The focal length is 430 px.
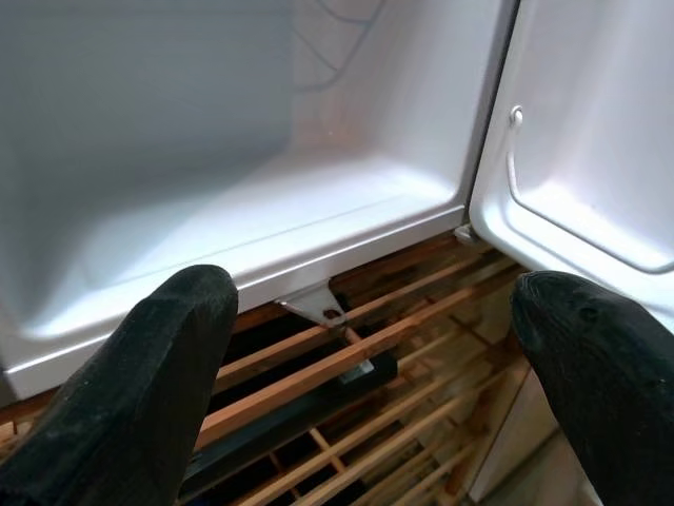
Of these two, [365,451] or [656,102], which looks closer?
[656,102]

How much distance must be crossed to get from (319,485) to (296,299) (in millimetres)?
194

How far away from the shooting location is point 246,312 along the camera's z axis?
0.335 m

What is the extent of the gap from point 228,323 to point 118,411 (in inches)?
1.63

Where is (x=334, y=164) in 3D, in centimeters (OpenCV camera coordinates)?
(-0.4, -9.7, 50.8)

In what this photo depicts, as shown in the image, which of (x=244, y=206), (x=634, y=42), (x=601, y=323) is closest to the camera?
(x=601, y=323)

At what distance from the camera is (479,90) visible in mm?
360

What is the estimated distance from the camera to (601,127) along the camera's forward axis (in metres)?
0.308

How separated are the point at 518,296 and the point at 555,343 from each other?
0.017m

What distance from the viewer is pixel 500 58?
0.342 metres

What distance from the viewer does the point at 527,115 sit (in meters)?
0.329

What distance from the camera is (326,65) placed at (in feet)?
1.615

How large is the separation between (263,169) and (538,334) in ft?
1.395

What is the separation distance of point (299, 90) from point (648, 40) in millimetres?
336

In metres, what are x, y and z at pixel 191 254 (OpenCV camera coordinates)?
(-0.114, 0.006, 0.333)

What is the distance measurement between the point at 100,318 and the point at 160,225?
4.71 inches

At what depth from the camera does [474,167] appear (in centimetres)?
39.4

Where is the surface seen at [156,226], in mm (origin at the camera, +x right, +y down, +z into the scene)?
(-155, -17, 364)

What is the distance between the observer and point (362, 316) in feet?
1.167

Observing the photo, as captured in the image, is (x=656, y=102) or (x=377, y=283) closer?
(x=656, y=102)

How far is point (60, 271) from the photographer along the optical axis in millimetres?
299

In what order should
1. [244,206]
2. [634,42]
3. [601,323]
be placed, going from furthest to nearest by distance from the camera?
[244,206]
[634,42]
[601,323]
